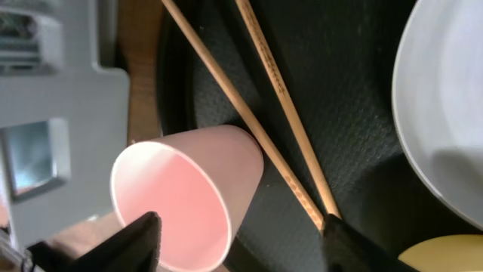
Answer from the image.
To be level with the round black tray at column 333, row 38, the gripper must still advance 3.5 in.
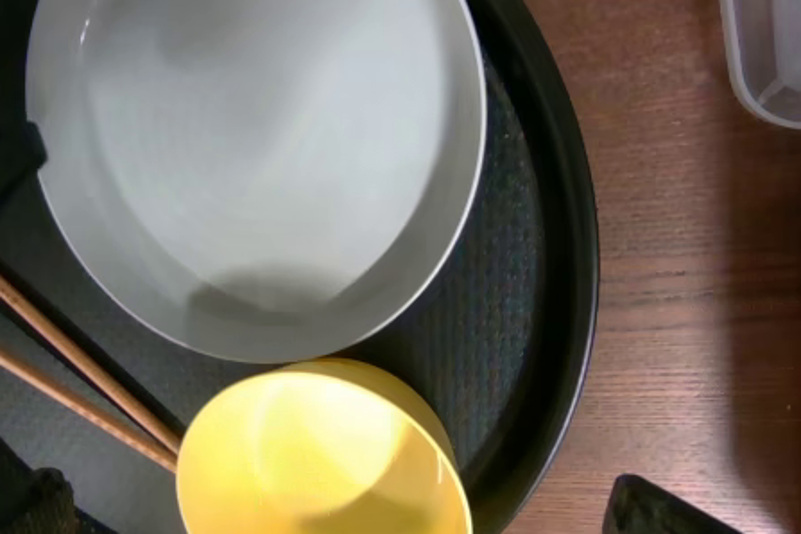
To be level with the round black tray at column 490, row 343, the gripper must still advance 5.2 in.
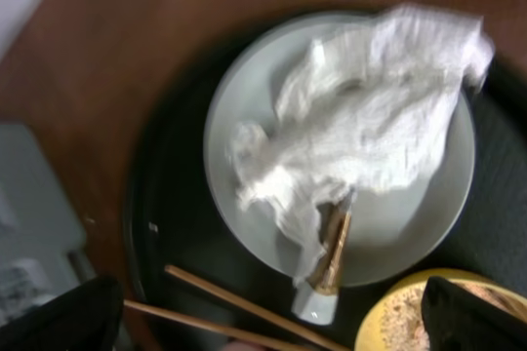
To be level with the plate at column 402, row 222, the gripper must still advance 4.7 in.
